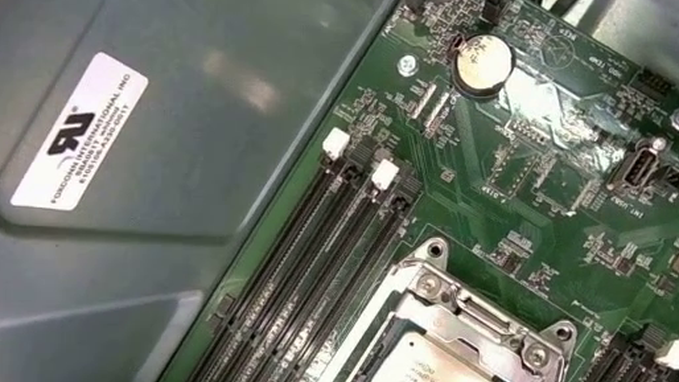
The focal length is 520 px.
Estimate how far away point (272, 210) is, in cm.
20.2
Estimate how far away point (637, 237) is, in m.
0.188
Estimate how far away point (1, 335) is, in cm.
10.6
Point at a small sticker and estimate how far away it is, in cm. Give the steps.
Position in the image: (101, 105)
Endpoints: (40, 208), (123, 65)
Apparent span = √((123 − 40)² + (208 − 65)²) = 165 px
Real span ≈ 3.0 cm
Distance = focal length × real span / apparent span = 520 × 3.0 / 165 = 9.5 cm
